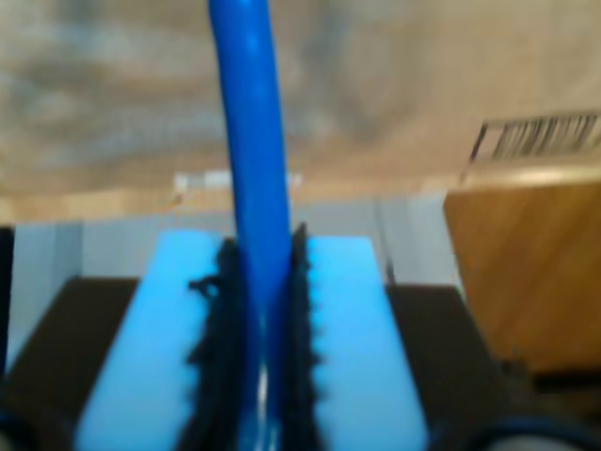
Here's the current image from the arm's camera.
Need the closer of pixel (70, 265) and pixel (222, 164) to the camera. Reply in plain English.

Pixel (222, 164), I think.

What distance separates pixel (499, 118) from the camera? Reply in plain English.

Somewhere near 41.7 cm.

Tell me how far it is between pixel (491, 126) and pixel (26, 257). Reply in plain English.

Around 159.1 cm, point to point.

how far between pixel (134, 256) and pixel (70, 265)
Reply in plain English.

About 15.6 cm apart.

Pixel (26, 257) and pixel (491, 126): which one is nearer to the camera? Reply in plain English.

pixel (491, 126)

Which one's further back, pixel (134, 256) or pixel (438, 134)? Reply in plain English.

Pixel (134, 256) is more distant.

I want to know how far pixel (222, 164) is from pixel (499, 118). Reply in plain English.

approx 15.4 cm

